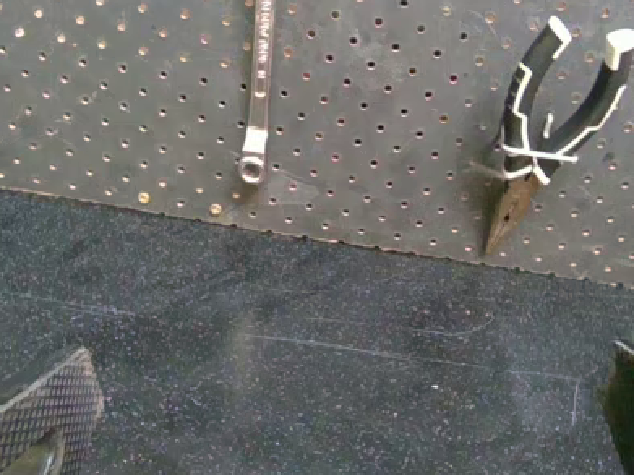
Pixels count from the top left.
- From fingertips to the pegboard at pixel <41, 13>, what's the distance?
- 33.1 cm
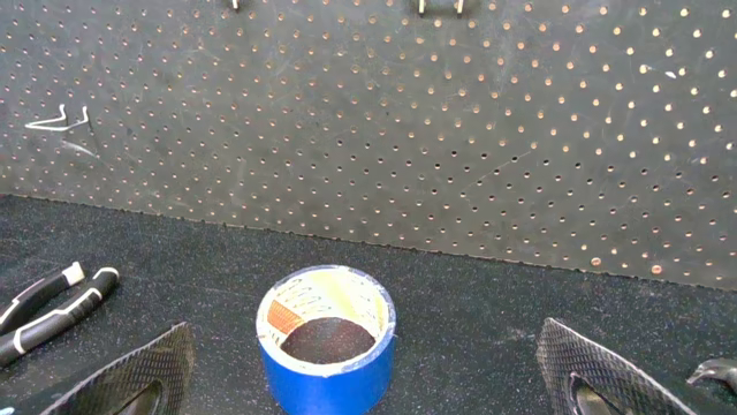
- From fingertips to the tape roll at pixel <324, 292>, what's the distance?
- 17.8 cm
